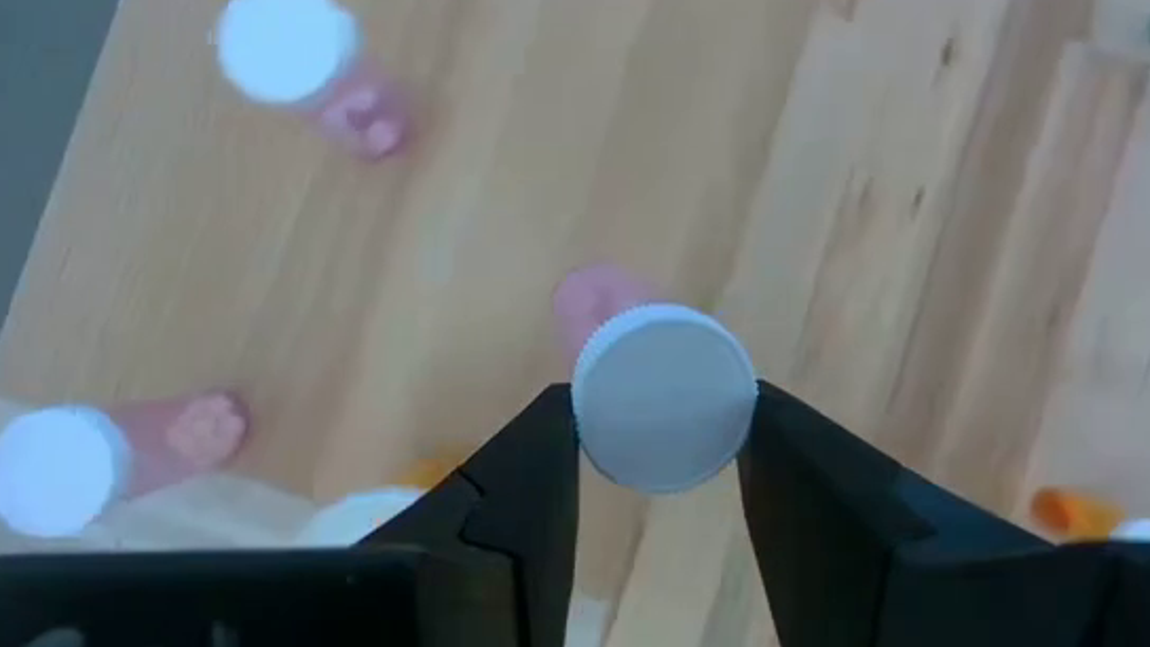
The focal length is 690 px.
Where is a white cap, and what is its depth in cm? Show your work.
Pixel: (666, 396)
Edge pixels: (664, 303), (664, 493)
Apparent span = 493 - 303 = 190 px
Actual span: about 2.6 cm
Distance from the camera = focal length * actual span / apparent span = 690 * 2.6 / 190 = 9.4 cm
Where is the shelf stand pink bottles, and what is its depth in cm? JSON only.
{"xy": [62, 474], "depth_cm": 13.9}
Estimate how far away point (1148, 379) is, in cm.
34.5
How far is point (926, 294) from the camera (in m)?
0.347
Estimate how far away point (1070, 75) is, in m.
0.349
